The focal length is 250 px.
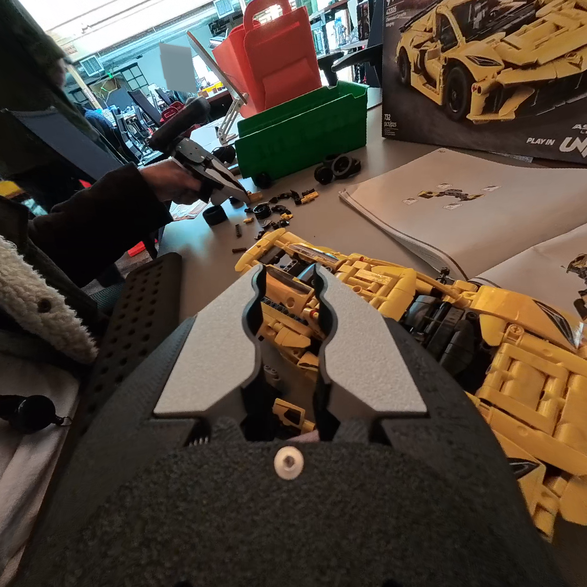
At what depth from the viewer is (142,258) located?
2.110 m

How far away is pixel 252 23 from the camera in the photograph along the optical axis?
0.803 metres

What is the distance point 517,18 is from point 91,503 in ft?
1.703

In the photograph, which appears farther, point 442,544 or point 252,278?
point 252,278

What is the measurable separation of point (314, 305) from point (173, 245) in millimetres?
414

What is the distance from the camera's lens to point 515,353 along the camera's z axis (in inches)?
5.61

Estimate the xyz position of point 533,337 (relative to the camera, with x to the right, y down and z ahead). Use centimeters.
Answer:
(14.3, 2.6, 14.7)

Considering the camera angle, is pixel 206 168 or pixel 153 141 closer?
pixel 153 141

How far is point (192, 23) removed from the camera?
436.3 centimetres

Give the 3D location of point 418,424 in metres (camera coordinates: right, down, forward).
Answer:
(0.031, 0.032, 0.060)

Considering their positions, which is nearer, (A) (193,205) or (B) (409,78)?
(B) (409,78)

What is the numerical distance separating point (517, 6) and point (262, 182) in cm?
42.2

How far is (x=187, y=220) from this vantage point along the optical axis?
0.557 metres

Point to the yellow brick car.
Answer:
[397, 317]

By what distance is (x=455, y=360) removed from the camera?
15.1cm

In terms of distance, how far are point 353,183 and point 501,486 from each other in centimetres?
46.6

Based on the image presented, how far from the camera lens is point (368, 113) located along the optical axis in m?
0.701

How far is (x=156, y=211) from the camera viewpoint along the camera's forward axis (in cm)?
46.4
